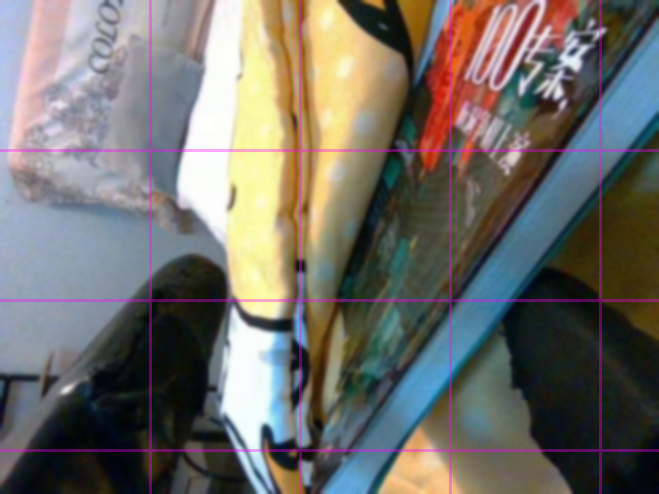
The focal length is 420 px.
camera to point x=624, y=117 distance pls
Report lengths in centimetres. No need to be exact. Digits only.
6
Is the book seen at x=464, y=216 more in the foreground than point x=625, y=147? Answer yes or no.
no
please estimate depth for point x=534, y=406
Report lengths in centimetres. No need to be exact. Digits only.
8
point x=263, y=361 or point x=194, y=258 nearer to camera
point x=194, y=258
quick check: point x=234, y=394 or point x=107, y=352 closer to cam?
point x=107, y=352
